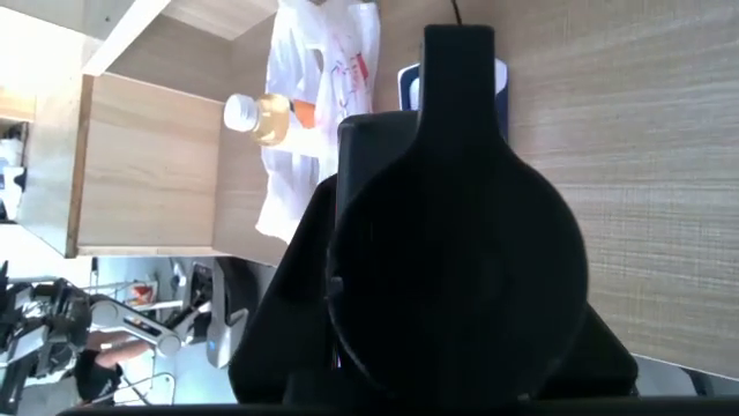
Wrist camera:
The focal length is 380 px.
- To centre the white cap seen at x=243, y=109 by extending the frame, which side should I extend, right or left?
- left
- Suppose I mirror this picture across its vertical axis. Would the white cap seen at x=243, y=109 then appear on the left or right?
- right
